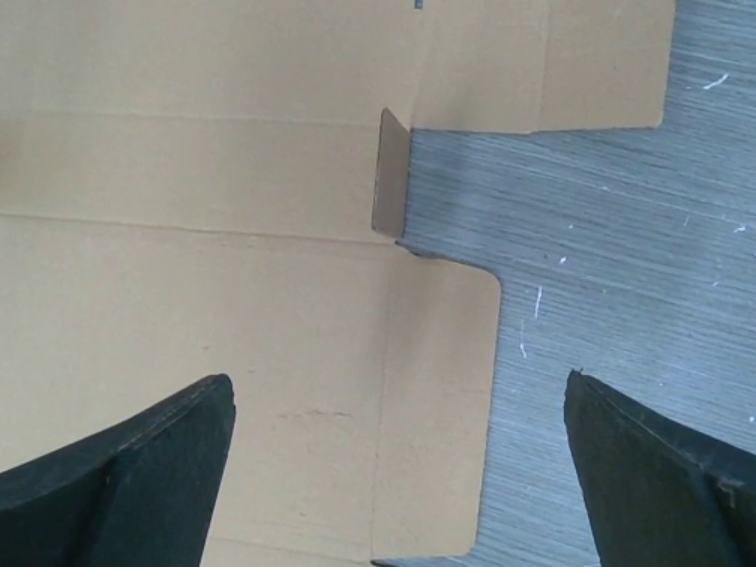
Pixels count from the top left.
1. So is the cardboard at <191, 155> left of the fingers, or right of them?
Left, as far as I can tell.
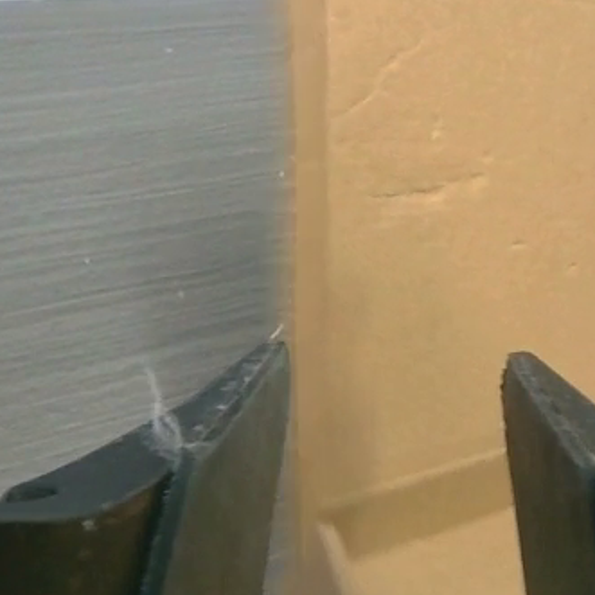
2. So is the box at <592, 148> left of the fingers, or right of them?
Right, as far as I can tell.
